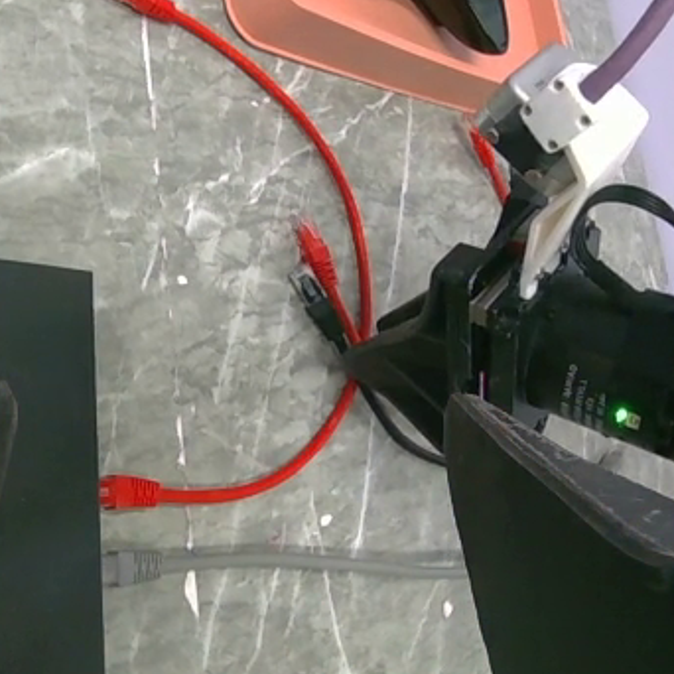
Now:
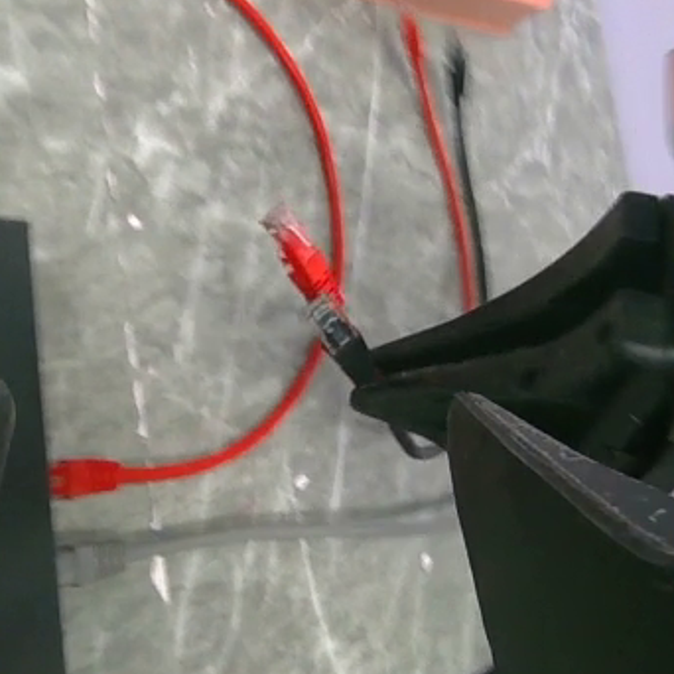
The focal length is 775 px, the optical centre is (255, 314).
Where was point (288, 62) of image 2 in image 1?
[324, 148]
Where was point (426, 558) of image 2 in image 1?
[447, 605]
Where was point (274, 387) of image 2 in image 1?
[303, 431]
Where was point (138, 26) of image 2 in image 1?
[193, 117]
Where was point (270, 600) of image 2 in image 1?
[293, 626]
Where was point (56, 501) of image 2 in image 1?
[104, 513]
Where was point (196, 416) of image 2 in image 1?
[229, 452]
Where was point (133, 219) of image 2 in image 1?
[181, 278]
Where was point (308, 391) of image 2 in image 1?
[335, 437]
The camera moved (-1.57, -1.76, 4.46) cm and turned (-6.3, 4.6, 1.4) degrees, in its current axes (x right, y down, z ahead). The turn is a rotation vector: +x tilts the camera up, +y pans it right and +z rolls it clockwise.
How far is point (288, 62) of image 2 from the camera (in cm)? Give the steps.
Same point in image 1: (324, 148)
Lens distortion: small
With the camera's turn undone = (324, 148) rotated by (6.3, -4.6, -1.4) degrees = (257, 56)
Disparity in x = 257 - 288 = -31 px
Pixels from centre = 257 - 255 = 2 px
Depth = (focal length * move right - pixels from centre * move ahead) / disparity = (775 * (-1.57) - 2 * 4.46) / (-31) = (-1216.75 - 8.92) / (-31) = -1225.67 / (-31) = 39.5 cm
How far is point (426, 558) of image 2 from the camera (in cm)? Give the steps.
Same point in image 1: (447, 605)
Lens distortion: small
With the camera's turn undone = (447, 605) rotated by (6.3, -4.6, -1.4) degrees = (382, 504)
Disparity in y = 504 - 558 = -54 px
Pixels from centre = 504 - 314 = 190 px
Depth = (focal length * move down - pixels from centre * move ahead) / disparity = (775 * (-1.76) - 190 * 4.46) / (-54) = (-1364 - 847.4) / (-54) = -2211.4 / (-54) = 41.0 cm
